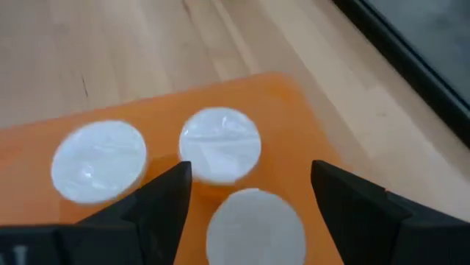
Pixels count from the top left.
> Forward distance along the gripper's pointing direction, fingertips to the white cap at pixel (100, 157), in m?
0.009 m
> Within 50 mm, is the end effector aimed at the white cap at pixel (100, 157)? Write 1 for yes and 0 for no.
0
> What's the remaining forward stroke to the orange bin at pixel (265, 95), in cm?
13.1 cm
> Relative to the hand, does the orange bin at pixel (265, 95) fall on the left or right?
right
